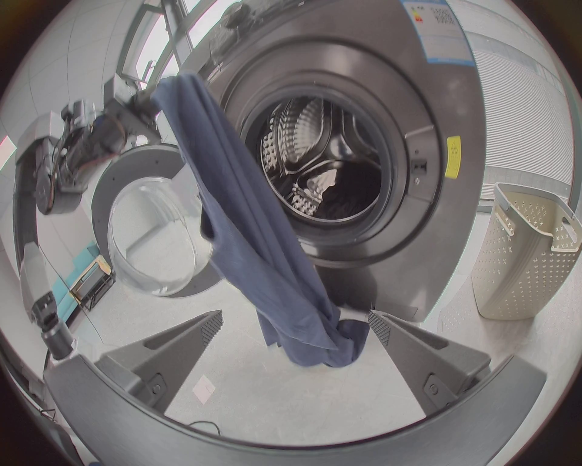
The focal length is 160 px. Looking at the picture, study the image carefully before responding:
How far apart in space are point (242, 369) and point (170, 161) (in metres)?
0.646

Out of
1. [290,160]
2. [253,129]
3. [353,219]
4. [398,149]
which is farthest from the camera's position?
[290,160]

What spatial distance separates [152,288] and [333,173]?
671 mm

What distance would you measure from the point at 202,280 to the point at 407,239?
20.65 inches

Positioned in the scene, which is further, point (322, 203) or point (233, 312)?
point (233, 312)

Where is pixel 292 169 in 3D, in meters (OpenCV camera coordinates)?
(0.003, -0.250, 0.601)

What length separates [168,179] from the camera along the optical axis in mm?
295

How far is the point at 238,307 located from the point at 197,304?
286 millimetres

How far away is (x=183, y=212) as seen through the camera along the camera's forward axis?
31.9cm

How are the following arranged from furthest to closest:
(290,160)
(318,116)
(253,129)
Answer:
(290,160) > (318,116) > (253,129)

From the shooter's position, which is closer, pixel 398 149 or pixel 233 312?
pixel 398 149

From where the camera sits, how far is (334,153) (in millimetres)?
477

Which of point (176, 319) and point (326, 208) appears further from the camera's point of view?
point (176, 319)

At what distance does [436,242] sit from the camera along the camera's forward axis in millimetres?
208

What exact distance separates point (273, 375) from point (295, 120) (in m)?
0.849

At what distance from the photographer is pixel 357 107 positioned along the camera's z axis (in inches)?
6.49

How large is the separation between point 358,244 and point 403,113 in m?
0.241

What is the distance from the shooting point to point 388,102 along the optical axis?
0.469 ft

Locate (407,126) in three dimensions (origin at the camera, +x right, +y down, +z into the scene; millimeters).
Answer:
(148, -136, 149)

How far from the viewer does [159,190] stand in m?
0.288

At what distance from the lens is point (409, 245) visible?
24.2 cm

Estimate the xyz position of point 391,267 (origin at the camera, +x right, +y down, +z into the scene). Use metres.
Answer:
(0.209, 0.074, 0.293)

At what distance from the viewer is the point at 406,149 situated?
168 mm
